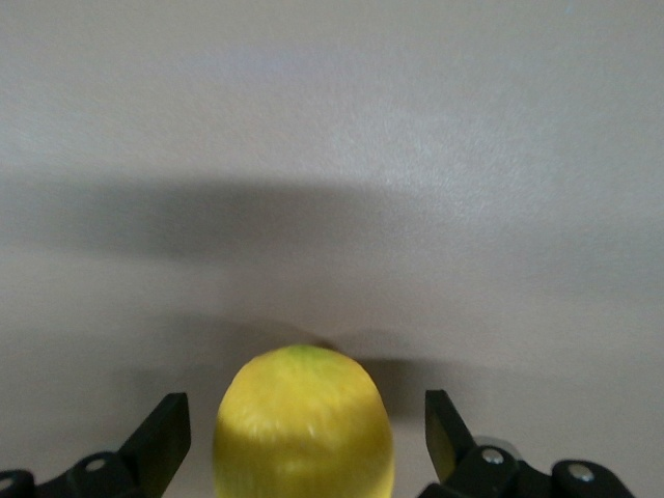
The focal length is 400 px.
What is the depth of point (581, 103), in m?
0.142
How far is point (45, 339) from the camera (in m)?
0.152
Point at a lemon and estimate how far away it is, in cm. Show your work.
Position in the image: (303, 431)
Opposite edges: (216, 421), (388, 421)
Apparent span = 388 - 216 = 172 px
Real span ≈ 5.6 cm
Distance from the camera = focal length * real span / apparent span = 400 * 5.6 / 172 = 13.0 cm
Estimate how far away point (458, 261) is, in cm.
14.8
